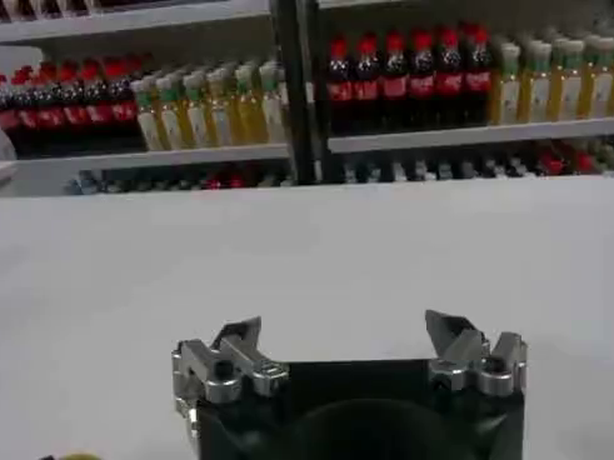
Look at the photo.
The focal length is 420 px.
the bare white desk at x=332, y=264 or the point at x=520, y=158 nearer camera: The bare white desk at x=332, y=264.
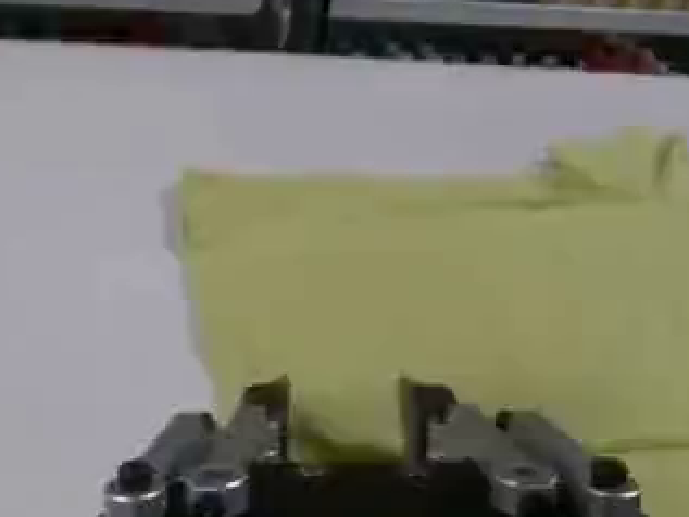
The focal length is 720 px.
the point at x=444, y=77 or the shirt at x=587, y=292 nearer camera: The shirt at x=587, y=292.
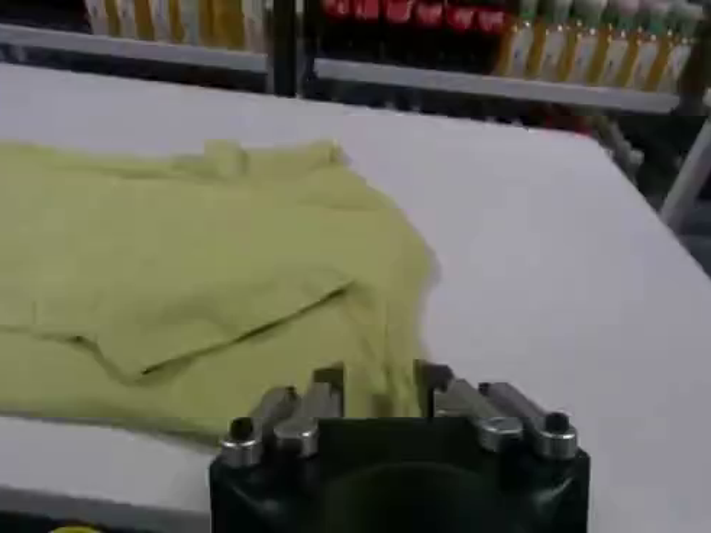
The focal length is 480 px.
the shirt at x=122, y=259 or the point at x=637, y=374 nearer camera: The point at x=637, y=374.
